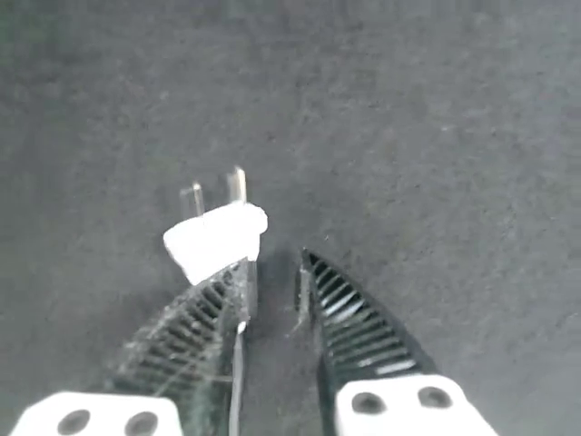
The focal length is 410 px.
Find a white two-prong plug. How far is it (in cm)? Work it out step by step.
Position in the image: (219, 232)
Edge pixels: (165, 245), (259, 207)
Size in the image = √((259 - 165)² + (245 - 207)²) = 101 px
Actual size ≈ 3.0 cm
Depth = focal length · actual size / size in the image = 410 · 3.0 / 101 = 12.2 cm
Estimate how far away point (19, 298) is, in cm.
11.9
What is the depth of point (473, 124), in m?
0.121
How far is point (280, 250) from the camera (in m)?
0.127
